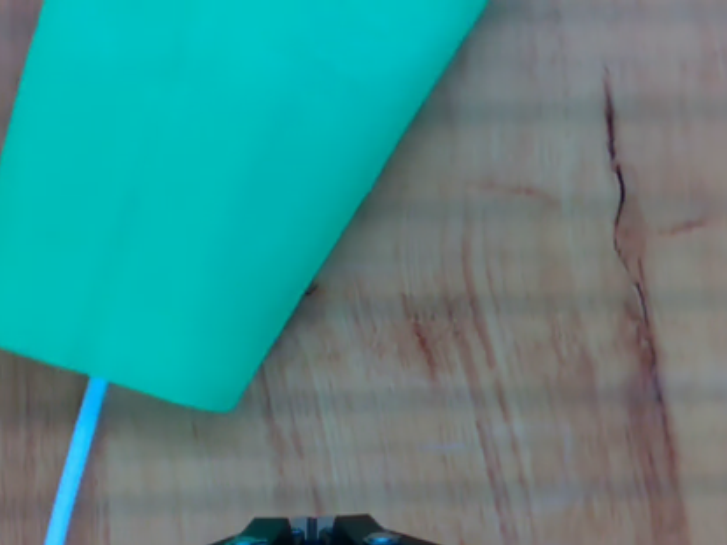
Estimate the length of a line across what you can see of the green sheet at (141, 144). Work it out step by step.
Actual span ≈ 13.8 cm
Edge pixels: (16, 106), (355, 209)
Apparent span = √((355 - 16)² + (209 - 106)²) = 354 px
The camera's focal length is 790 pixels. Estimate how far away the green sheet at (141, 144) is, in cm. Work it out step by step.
Distance = focal length × actual span / apparent span = 790 × 13.8 / 354 = 30.8 cm
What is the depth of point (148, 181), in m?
0.309
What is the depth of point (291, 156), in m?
0.309
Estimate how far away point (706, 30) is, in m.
0.331
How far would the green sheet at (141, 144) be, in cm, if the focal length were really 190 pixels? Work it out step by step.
Distance = focal length × actual span / apparent span = 190 × 13.8 / 354 = 7.4 cm
